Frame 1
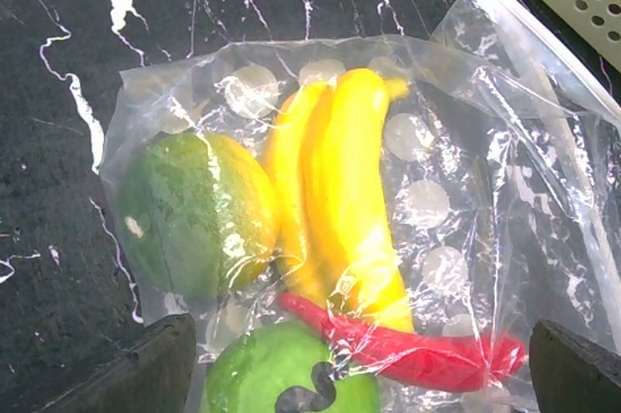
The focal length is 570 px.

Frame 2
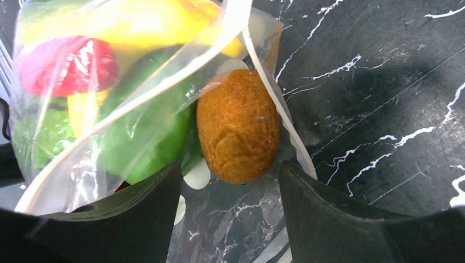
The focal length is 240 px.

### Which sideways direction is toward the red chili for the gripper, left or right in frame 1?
right

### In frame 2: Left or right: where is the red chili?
left

